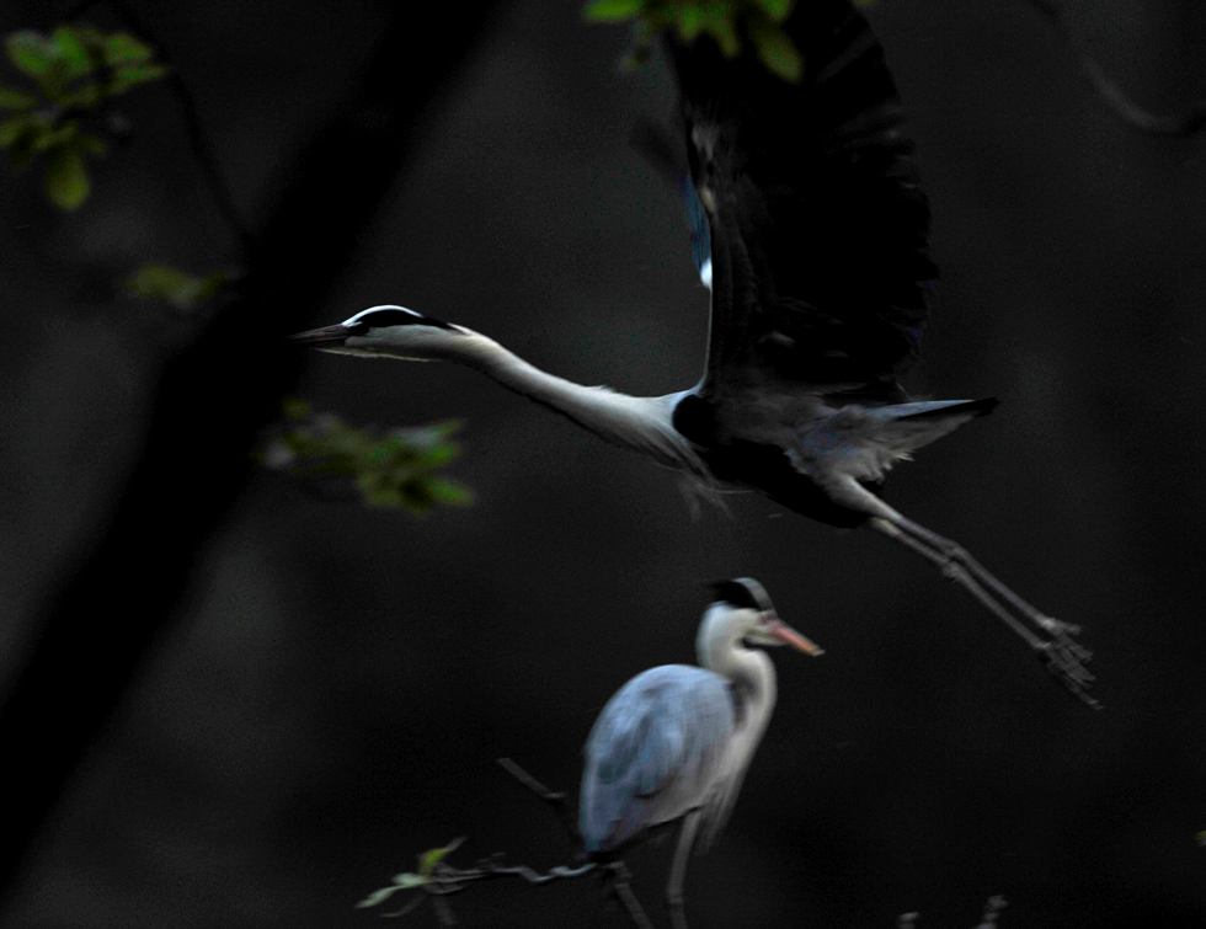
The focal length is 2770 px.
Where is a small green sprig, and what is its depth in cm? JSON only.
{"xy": [368, 459], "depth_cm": 240.1}
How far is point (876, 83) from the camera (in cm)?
227.3
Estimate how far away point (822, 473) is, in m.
2.41
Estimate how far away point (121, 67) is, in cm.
223.3
